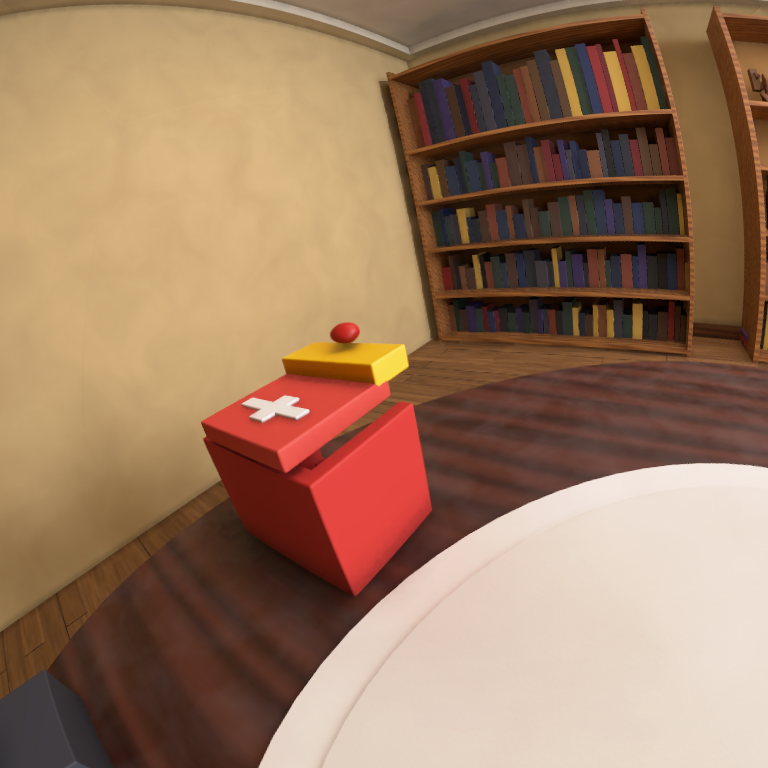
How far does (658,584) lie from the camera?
207mm

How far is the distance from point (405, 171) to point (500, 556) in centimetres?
315.8

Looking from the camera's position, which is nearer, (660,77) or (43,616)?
(43,616)

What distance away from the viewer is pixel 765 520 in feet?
0.670

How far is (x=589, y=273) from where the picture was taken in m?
2.318

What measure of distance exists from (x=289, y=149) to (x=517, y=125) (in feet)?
4.821

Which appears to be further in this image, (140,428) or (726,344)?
(726,344)

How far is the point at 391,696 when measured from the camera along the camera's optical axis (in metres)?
0.189

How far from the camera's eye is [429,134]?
2.537m

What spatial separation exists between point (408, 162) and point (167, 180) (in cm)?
184.5

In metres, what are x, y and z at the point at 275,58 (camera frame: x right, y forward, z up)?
(-0.669, 1.712, 2.008)

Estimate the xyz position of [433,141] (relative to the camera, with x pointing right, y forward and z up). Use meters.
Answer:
(0.382, 2.552, 1.872)

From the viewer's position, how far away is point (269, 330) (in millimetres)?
2015

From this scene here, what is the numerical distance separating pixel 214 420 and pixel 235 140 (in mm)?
2002

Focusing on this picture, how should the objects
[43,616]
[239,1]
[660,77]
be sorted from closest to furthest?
[43,616] → [239,1] → [660,77]

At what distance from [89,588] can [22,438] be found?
2.269 feet

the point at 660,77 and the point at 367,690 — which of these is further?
the point at 660,77

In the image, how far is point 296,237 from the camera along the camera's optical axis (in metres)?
2.082

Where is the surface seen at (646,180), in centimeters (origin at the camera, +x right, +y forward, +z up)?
(157.7, 171.0, 122.2)

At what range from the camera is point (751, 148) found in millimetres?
1183

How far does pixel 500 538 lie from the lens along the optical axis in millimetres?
303

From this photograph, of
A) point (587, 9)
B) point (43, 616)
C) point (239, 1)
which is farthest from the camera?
point (587, 9)

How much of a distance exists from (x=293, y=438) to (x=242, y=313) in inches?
70.76
